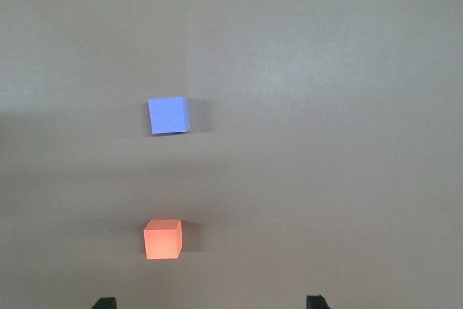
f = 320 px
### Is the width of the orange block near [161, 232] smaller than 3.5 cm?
no

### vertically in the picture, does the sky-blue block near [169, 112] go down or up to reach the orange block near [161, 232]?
down

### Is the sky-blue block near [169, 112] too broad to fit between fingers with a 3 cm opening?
yes

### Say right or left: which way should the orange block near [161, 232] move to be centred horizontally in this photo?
right

